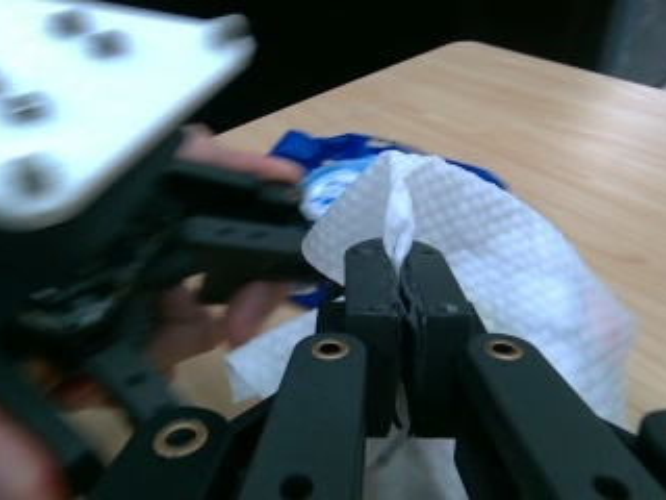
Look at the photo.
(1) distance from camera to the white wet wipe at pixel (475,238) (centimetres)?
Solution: 13.6 cm, roughly.
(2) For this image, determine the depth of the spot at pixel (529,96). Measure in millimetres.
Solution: 455 mm from the camera.
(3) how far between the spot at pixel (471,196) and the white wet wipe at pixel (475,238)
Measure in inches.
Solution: My estimate is 0.5 in.
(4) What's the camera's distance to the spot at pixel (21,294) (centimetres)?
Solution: Roughly 8.6 cm from the viewpoint.
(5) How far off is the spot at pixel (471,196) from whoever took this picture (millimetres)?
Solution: The depth is 133 mm.
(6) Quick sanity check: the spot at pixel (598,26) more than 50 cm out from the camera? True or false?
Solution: True
